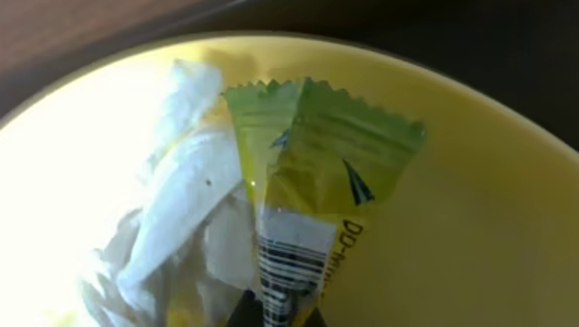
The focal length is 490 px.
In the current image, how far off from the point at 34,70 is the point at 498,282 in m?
0.14

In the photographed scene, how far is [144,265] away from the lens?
11.1 centimetres

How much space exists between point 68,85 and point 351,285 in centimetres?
7.9

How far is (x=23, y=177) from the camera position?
120 millimetres

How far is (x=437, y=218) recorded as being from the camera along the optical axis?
9.8cm

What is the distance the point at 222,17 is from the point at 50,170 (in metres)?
0.06

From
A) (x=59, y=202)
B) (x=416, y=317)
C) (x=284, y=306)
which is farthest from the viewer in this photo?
(x=59, y=202)

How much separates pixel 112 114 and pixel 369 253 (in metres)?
0.07

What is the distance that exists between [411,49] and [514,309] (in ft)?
0.19

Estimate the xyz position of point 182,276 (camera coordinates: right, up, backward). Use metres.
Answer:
(-0.024, -0.025, -0.110)

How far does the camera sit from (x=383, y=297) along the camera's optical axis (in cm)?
10.1

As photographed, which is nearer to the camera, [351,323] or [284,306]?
[284,306]

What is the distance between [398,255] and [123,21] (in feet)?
0.34

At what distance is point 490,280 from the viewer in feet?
0.31

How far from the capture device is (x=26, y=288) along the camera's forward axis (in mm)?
124

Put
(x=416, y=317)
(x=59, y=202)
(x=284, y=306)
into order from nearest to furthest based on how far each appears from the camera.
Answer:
(x=284, y=306) → (x=416, y=317) → (x=59, y=202)

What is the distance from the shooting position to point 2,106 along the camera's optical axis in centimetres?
15.0

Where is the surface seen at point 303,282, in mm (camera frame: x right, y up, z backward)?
(2, -19, -78)

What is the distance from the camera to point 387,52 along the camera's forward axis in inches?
4.43

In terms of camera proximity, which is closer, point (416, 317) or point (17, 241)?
point (416, 317)

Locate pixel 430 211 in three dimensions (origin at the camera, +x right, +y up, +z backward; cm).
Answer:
(2.8, -0.9, -9.9)

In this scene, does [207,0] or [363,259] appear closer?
[363,259]

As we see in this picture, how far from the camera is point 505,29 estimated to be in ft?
0.34
